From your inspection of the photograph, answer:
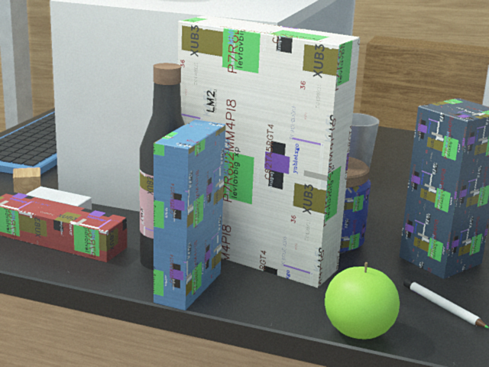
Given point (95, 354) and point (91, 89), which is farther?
point (95, 354)

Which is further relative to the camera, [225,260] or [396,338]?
[225,260]

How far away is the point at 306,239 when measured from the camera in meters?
0.861

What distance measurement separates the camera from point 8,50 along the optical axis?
333.1 centimetres

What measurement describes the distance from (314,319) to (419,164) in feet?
0.745

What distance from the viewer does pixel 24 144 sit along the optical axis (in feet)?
4.052

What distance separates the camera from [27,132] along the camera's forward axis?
1289mm

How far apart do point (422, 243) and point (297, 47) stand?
0.944 feet

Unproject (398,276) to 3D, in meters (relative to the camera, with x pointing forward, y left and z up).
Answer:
(0.908, -0.178, -0.107)

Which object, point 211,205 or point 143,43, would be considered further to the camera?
point 143,43

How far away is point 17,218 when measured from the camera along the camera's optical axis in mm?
941

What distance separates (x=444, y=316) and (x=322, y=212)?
168 millimetres

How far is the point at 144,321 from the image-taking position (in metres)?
0.836

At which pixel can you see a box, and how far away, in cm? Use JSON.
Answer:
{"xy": [63, 226], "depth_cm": 91.7}

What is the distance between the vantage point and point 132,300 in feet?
2.732

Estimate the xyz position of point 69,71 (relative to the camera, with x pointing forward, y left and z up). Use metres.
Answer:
(1.012, 0.226, 0.144)

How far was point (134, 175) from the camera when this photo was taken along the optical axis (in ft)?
3.392

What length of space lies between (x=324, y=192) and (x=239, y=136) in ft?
0.375
